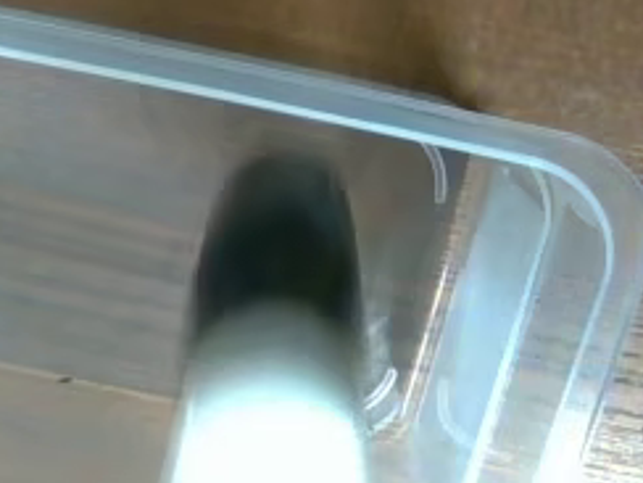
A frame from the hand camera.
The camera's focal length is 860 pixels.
Relative to the camera, the point at (354,254) sits at a depth of 25.7 cm.
distance from the point at (180,307) to the point at (307,135) is roughly 6.7 cm
The range from the camera to the point at (180,307) is 26.6 cm.
